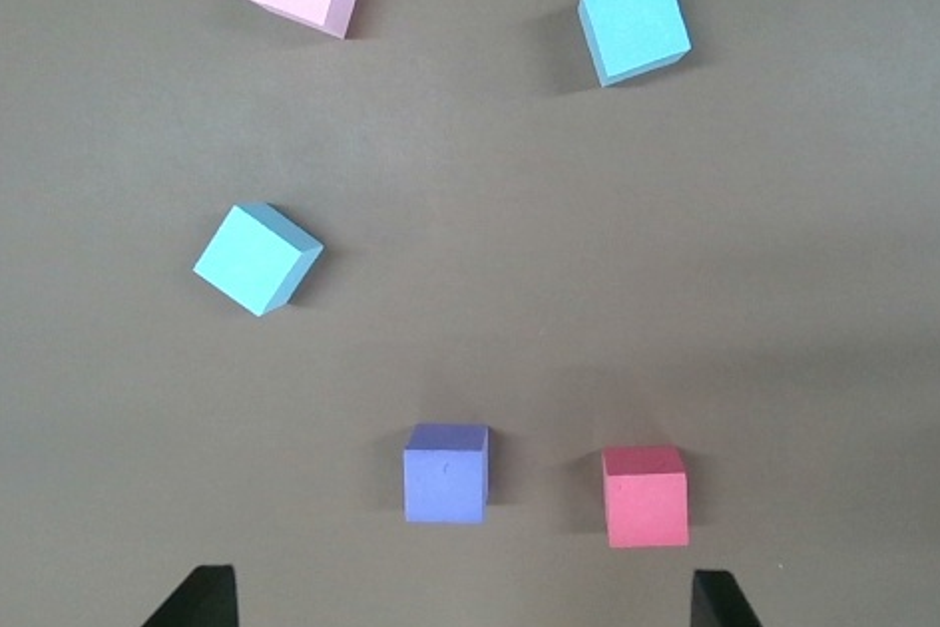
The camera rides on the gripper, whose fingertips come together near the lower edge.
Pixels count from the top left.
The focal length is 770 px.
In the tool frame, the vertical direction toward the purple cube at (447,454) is down.
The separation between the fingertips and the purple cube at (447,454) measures 428 millimetres.
